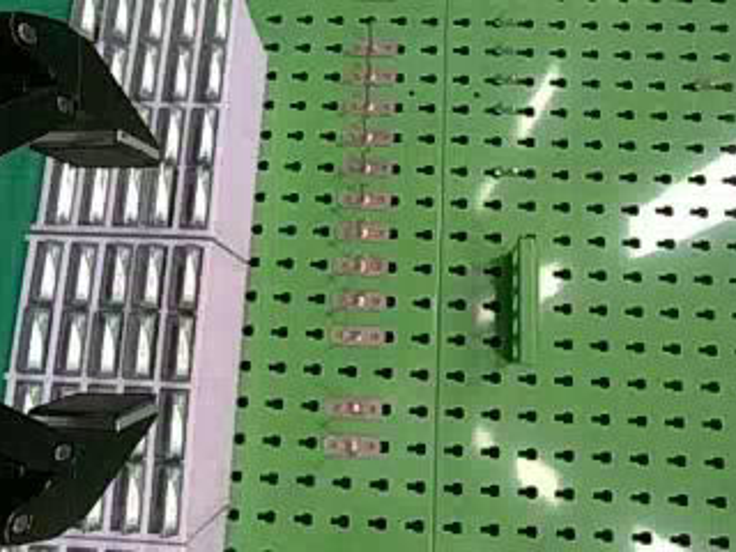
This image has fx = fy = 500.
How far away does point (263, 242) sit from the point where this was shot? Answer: It's about 0.734 meters away.
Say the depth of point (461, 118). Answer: 0.753 meters.
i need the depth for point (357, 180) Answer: Approximately 0.742 meters.
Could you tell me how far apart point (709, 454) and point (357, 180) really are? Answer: roughly 0.615 meters
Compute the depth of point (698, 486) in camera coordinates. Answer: That's 0.648 meters.
